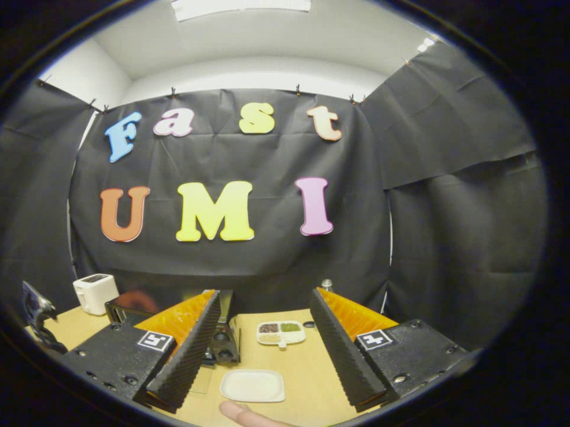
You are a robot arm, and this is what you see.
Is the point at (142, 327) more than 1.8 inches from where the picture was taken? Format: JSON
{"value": true}
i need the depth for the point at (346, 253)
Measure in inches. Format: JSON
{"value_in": 34.6}
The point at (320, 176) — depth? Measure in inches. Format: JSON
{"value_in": 36.3}
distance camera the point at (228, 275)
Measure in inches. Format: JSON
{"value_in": 29.3}
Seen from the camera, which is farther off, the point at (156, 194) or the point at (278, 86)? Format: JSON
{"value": "point at (278, 86)"}
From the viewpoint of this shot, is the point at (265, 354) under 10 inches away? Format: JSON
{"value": false}
